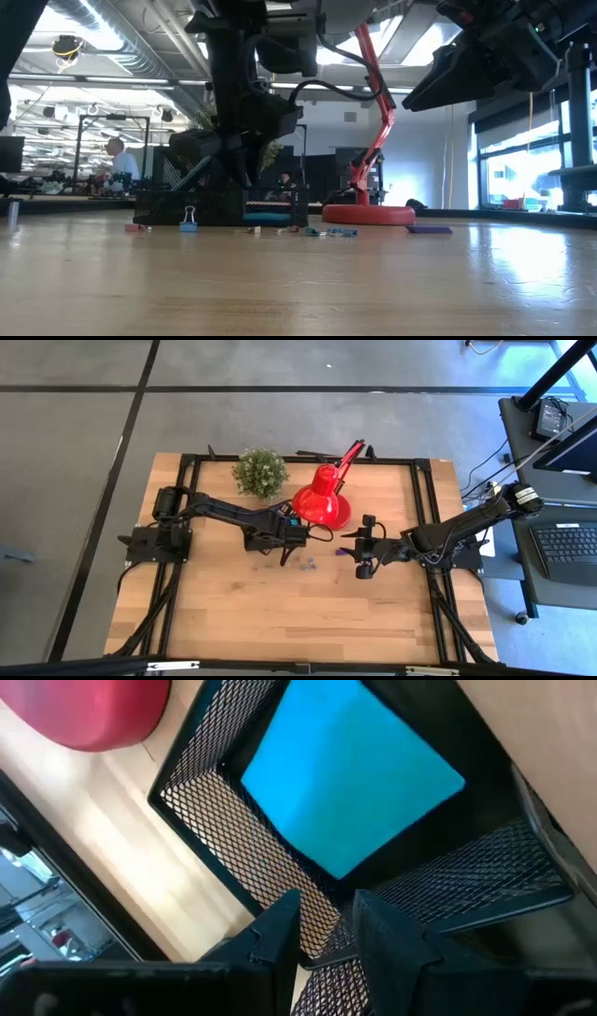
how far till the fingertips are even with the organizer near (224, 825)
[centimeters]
3.9 centimeters
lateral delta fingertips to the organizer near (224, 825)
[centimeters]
left 4.6 centimeters
